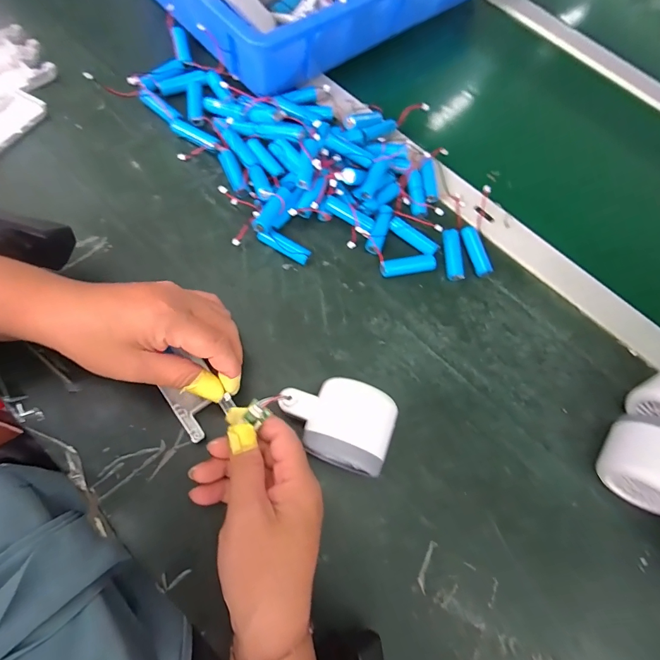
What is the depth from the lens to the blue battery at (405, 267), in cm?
35.4
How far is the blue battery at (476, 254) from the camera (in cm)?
37.1
